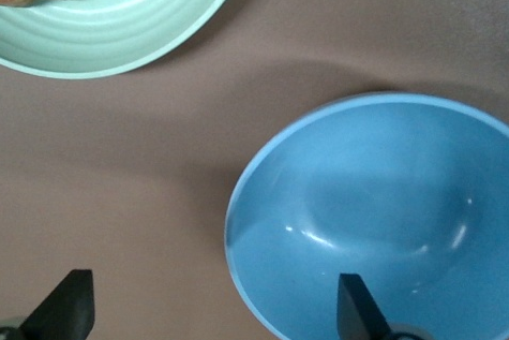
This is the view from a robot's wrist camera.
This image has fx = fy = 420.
**sideways offset the pale-green plate near x=116, y=28 vs gripper
A rough figure will do.**
left 2 inches

**What's the spacing between the jaw tips and the blue bowl near x=406, y=191? A rough figure will do.**
5 inches

**i need the depth for the pale-green plate near x=116, y=28
A rough figure will do.**
8 inches

**Given the wrist camera frame, should the end effector be moved up or down to point directly at the pale-green plate near x=116, y=28?**
up

